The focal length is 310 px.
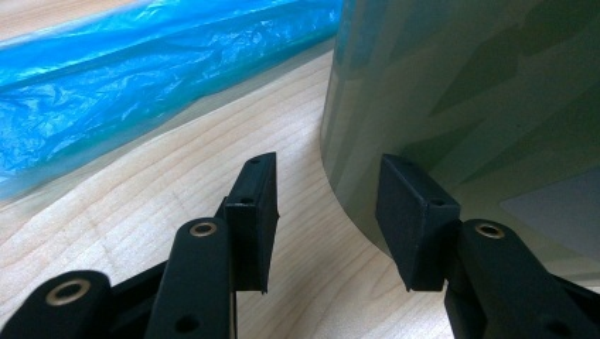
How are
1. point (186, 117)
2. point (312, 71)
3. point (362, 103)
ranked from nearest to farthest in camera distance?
1. point (362, 103)
2. point (186, 117)
3. point (312, 71)

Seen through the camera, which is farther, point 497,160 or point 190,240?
point 497,160

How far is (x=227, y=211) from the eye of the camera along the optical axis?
0.245ft

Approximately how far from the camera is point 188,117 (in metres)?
0.178

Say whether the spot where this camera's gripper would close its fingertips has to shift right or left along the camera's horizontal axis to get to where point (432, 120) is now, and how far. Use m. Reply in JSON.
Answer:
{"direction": "right", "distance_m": 0.032}

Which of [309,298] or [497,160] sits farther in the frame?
[309,298]

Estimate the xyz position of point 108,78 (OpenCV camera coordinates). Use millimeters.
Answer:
(-113, -54, 179)

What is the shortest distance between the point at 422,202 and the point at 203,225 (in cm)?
5.3

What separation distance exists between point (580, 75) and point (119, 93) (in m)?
0.198

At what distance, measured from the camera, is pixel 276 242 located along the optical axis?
150 millimetres

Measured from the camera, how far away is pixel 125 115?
169mm

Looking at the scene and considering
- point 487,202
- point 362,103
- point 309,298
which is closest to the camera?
point 487,202

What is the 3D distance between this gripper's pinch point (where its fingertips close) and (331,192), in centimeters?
5.5

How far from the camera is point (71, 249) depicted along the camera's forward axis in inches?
5.33

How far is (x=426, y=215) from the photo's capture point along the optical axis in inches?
2.87

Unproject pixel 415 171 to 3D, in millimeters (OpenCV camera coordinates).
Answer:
(34, 1, 89)

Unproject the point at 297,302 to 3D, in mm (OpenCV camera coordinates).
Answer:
(-1, 60, 138)

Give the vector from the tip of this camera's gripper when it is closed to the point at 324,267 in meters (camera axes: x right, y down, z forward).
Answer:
(0.002, 0.040, 0.034)

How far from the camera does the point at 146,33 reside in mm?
202

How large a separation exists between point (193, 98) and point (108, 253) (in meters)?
0.096

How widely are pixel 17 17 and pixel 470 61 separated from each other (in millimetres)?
264

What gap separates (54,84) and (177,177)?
9.3 cm

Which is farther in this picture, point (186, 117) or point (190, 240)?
point (186, 117)

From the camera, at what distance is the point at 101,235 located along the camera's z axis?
5.51 inches

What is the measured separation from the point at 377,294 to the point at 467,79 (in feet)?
0.343

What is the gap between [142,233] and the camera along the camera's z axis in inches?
5.64

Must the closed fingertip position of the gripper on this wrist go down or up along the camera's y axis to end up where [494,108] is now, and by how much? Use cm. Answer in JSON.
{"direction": "up", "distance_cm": 2.4}
